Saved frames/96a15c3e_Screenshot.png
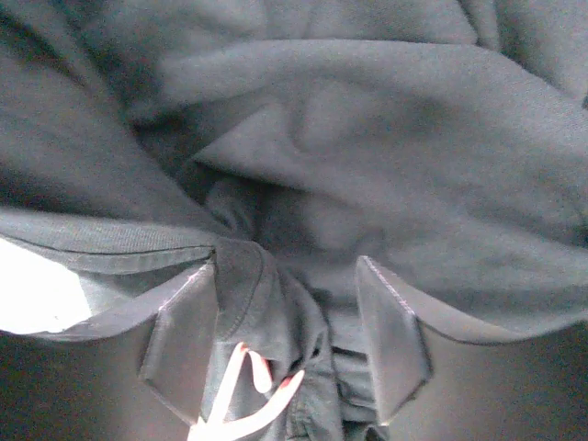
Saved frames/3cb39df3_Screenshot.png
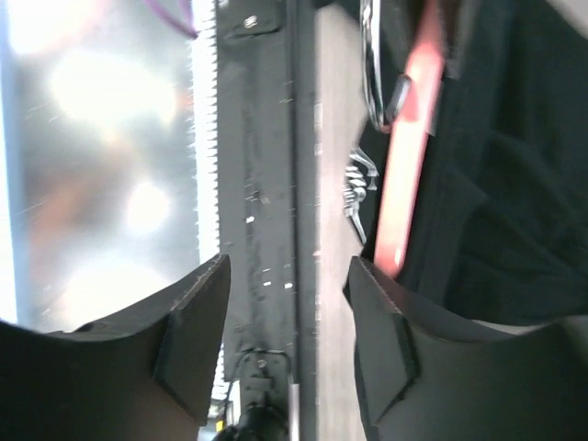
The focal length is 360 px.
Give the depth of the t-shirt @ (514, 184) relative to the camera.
37.2 cm
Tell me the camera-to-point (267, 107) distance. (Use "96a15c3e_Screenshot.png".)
16.4 cm
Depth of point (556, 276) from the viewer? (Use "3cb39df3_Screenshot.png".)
36.6 cm
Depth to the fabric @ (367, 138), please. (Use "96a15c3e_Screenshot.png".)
15.9 cm
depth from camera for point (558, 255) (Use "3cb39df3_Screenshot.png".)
36.6 cm
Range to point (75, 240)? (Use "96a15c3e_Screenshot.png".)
11.2 cm
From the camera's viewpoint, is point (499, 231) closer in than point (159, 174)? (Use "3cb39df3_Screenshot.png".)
yes
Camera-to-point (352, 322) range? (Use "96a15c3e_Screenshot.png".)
19.6 cm
